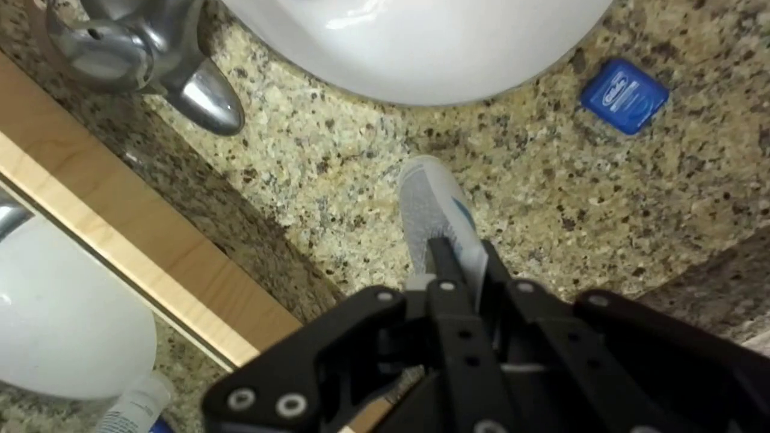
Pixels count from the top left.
In the real scene, the chrome faucet at (127, 52) and the blue floss box at (624, 95) are separated by 34.4 cm, point to point.
The blue floss box has a width of 5.1 cm.
The distance between the camera and the chrome faucet at (127, 52) comes out to 28.4 cm.
